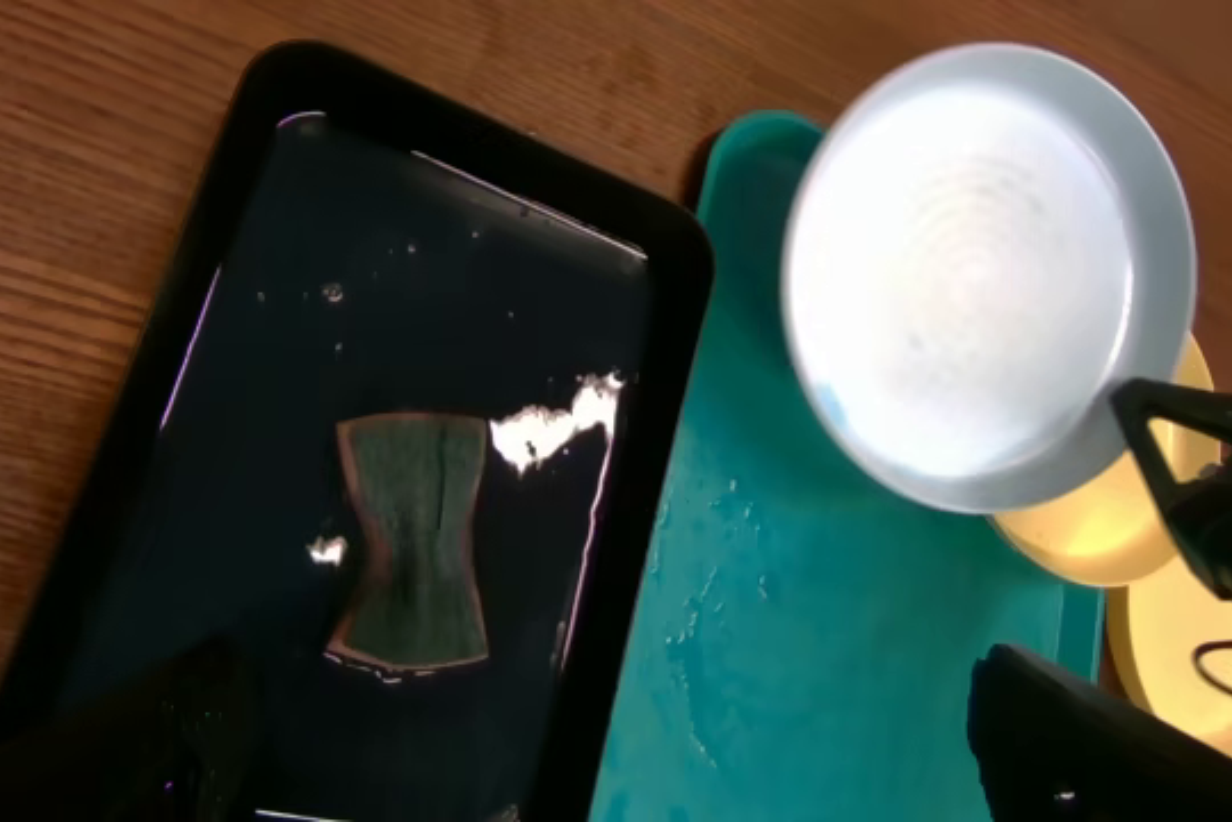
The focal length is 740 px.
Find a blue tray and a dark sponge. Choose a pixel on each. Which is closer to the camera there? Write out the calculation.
Blue tray: at (797, 651), depth ≈ 34.6 cm
Dark sponge: at (414, 537), depth ≈ 26.8 cm
Depths: 26.8 < 34.6
Closer: dark sponge
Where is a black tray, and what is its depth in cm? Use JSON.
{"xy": [224, 343], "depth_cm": 26.4}
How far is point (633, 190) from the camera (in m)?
0.298
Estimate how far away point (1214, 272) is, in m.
0.513
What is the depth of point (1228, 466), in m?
0.266
